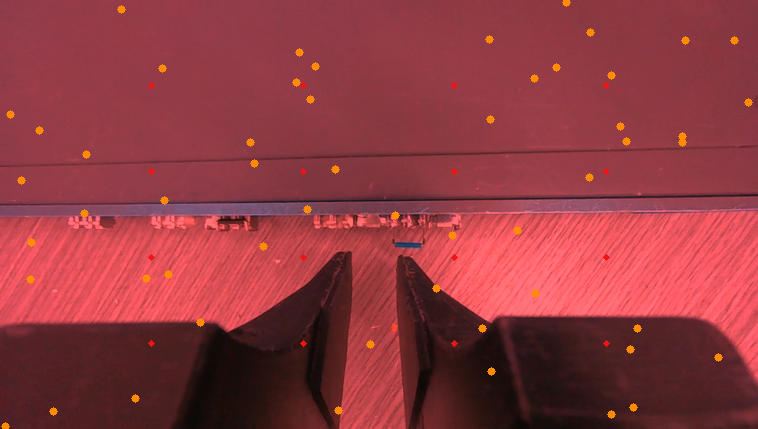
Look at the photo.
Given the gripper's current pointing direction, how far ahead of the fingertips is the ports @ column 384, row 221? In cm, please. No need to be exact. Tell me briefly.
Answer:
About 1 centimeter.
